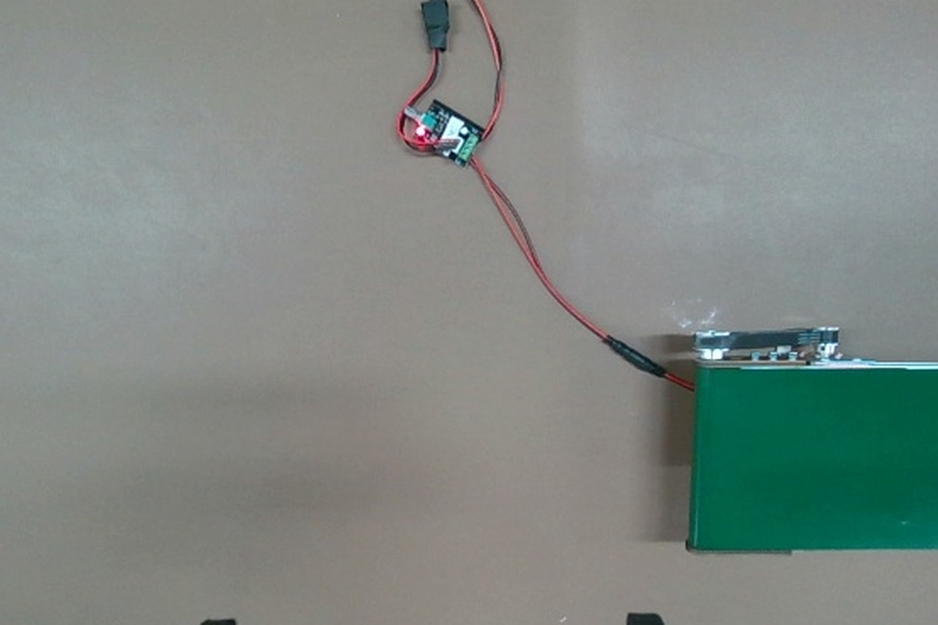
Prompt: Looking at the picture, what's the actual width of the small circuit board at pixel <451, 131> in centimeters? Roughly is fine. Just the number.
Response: 4

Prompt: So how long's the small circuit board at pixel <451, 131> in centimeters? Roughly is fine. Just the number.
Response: 5

